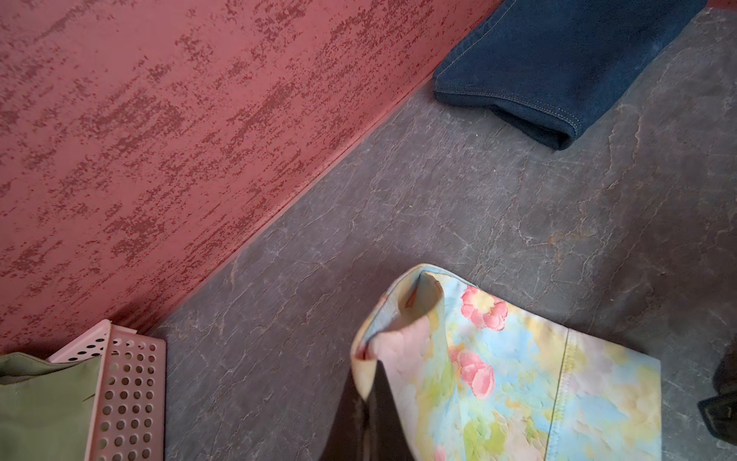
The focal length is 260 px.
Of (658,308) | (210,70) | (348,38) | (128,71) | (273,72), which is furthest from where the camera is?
(348,38)

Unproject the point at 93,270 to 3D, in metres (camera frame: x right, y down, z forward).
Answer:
(-0.354, 0.051, 0.336)

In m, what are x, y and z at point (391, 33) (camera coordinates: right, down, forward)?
(0.038, -0.272, 0.387)

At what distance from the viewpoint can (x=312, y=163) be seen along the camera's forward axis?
0.437 metres

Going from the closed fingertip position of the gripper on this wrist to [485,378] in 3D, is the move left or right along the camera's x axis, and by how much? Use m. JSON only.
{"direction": "right", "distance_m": 0.106}

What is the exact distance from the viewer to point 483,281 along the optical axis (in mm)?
272

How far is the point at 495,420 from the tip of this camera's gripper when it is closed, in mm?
189

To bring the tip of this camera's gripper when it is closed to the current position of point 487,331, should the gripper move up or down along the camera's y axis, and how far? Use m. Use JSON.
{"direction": "down", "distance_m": 0.039}

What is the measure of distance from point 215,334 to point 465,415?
0.328m

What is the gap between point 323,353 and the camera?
297mm

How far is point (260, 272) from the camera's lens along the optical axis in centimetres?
38.4

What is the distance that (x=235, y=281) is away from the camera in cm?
39.4

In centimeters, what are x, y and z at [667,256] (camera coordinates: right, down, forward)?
(26.6, 2.3, 22.8)

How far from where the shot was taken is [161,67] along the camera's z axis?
262 millimetres

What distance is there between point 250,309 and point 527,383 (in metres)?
0.331

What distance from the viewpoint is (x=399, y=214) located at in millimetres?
344

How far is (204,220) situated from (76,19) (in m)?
0.226

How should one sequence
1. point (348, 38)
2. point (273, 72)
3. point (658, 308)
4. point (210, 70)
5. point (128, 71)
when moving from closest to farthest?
point (658, 308) < point (128, 71) < point (210, 70) < point (273, 72) < point (348, 38)

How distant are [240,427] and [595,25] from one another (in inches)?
24.44

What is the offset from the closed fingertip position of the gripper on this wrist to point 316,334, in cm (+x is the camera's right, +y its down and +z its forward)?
(-5.8, 6.7, 21.6)

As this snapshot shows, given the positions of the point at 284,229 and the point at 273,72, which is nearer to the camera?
the point at 273,72

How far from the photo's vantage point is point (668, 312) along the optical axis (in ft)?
0.698

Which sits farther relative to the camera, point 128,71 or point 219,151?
point 219,151

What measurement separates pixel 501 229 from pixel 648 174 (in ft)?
0.484

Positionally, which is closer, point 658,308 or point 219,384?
point 658,308

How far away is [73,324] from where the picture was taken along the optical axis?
36.1 centimetres

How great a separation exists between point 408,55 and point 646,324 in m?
0.432
